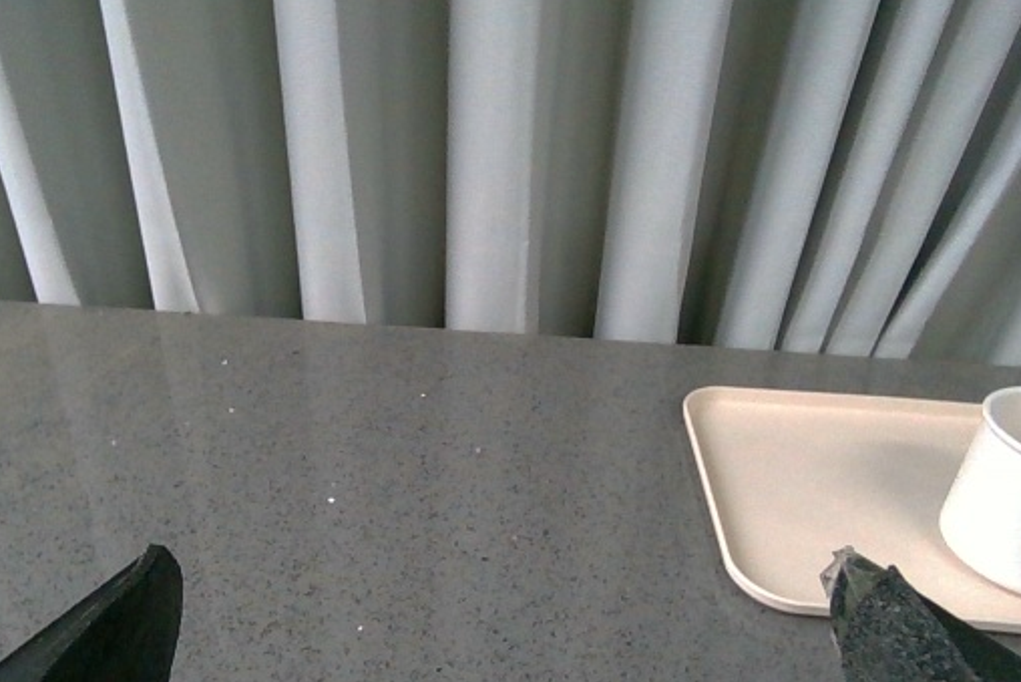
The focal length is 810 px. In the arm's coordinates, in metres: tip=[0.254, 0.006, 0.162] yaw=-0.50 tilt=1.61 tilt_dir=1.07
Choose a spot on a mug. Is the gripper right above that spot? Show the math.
Mug: pixel (1005, 512)
Where the gripper would land: below the picture
Gap right in the picture: about 0.282 m
Gap up in the picture: about 0.244 m
Picture right, in the arm's axes = (cos(yaw), sin(yaw)) = (cos(-0.50), sin(-0.50)) = (0.878, -0.479)
Picture up, in the arm's axes = (-sin(yaw), cos(yaw)) = (0.479, 0.878)
Move = gap right * picture right + gap up * picture up = 0.282 * (0.878, -0.479) + 0.244 * (0.479, 0.878) = (0.364, 0.079) m
Goal = tip + move = (0.254, 0.006) + (0.364, 0.079) = (0.618, 0.085) m
Length of the move = sqrt(0.364^2 + 0.079^2) = 0.372 m
Lined up (within 0.02 m)? 0.372 >= 0.02, so no
